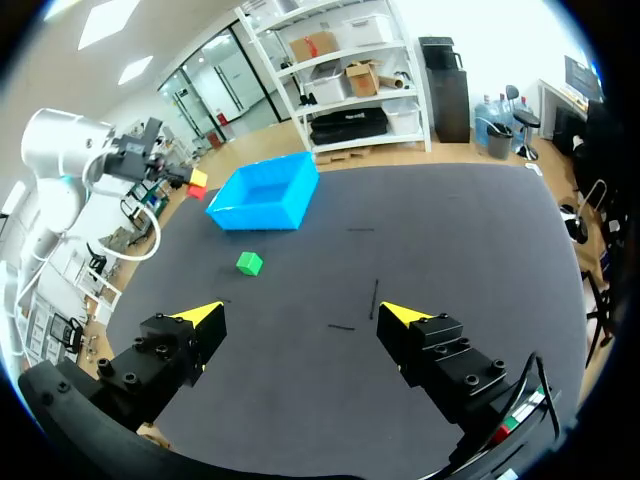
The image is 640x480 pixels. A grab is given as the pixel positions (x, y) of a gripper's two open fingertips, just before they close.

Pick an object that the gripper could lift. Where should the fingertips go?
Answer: [[243, 283], [258, 250]]

